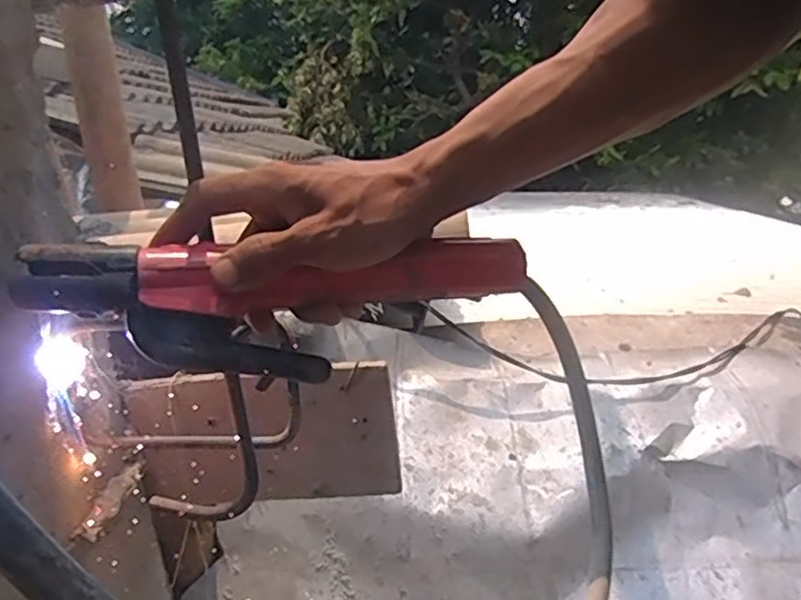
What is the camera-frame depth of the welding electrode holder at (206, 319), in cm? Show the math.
Edges: (9, 288), (525, 282)
Actual size across the view ~ 27.4 cm
Size in the image = sqrt((525 - 9)**2 + (288 - 282)**2) = 516 px
Focal length ~ 660 px
Distance = focal length * actual size / size in the image = 660 * 27.4 / 516 = 35.0 cm
